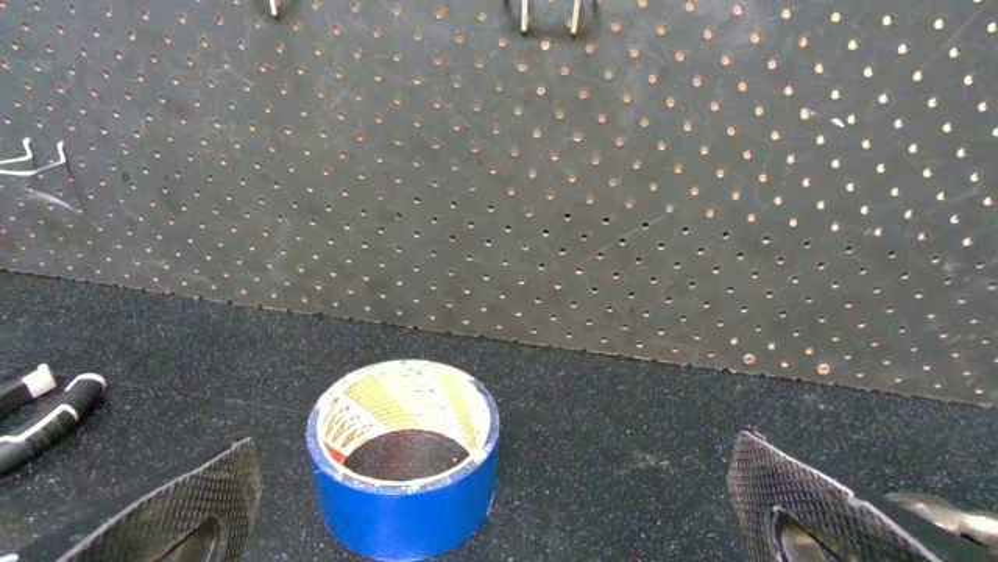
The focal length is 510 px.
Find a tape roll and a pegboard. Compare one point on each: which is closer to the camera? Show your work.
Tape roll: at (396, 520), depth ≈ 21.6 cm
Pegboard: at (680, 186), depth ≈ 32.3 cm
Depths: 21.6 < 32.3
Closer to the camera: tape roll
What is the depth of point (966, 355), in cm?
33.8
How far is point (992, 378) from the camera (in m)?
0.34
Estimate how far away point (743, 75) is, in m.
0.29
